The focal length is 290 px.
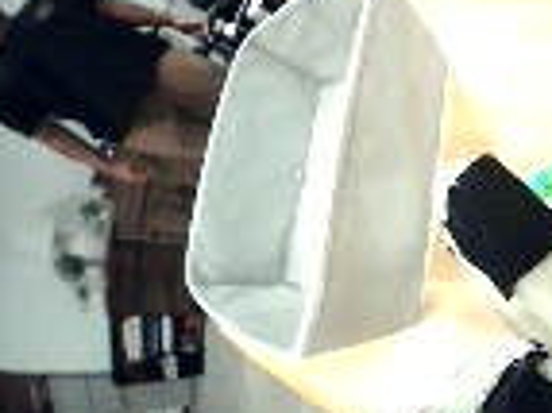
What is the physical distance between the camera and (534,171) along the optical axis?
196 millimetres

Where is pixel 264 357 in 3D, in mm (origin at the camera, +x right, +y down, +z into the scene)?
(-34, 259, 491)

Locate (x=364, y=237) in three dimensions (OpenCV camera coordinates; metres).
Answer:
(0.064, 0.023, 0.210)

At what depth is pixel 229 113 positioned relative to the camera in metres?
0.39

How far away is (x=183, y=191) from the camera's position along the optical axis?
7.723ft

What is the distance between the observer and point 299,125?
1.464ft

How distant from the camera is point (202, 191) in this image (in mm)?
382

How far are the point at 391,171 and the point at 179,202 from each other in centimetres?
227.4

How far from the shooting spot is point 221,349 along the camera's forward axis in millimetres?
2330

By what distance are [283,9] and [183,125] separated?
877 mm

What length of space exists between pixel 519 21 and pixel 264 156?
14.74 inches

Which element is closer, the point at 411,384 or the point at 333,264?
the point at 333,264

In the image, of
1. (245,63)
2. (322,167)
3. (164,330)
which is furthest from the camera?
(164,330)

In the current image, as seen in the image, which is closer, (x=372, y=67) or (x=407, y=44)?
(x=372, y=67)

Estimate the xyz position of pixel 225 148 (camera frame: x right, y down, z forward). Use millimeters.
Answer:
(-67, -74, 391)

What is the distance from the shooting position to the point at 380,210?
0.22 metres

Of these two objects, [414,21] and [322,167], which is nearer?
[414,21]

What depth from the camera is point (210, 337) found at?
2.51 m

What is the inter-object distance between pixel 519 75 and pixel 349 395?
44.3cm

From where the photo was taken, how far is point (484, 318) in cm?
21.5

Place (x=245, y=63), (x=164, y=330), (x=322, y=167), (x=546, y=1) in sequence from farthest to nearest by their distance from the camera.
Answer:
(x=164, y=330)
(x=322, y=167)
(x=245, y=63)
(x=546, y=1)

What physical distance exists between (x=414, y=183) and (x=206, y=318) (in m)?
2.68
